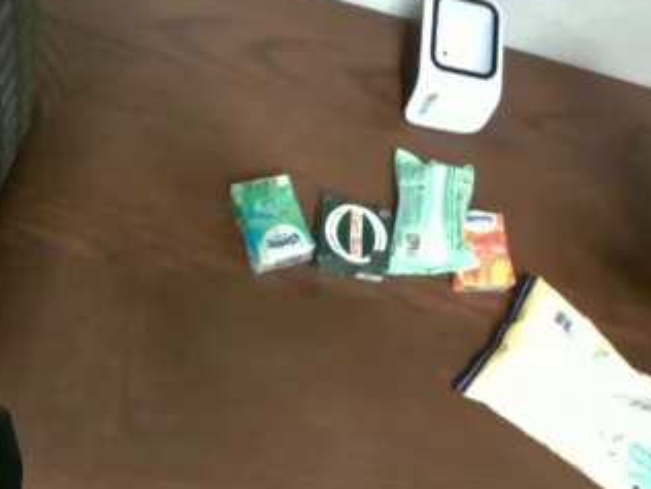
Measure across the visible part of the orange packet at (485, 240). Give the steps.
Real span ≈ 7.3 cm
Endpoints: (485, 211), (485, 289)
Apparent span = 289 − 211 = 78 px
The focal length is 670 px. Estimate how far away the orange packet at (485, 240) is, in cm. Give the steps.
Depth = focal length × real span ÷ apparent span = 670 × 7.3 ÷ 78 = 62.7 cm
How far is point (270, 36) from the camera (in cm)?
68.4
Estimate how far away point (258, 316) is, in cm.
54.1
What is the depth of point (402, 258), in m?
0.581
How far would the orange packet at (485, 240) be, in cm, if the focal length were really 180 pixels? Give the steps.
Depth = focal length × real span ÷ apparent span = 180 × 7.3 ÷ 78 = 16.8 cm
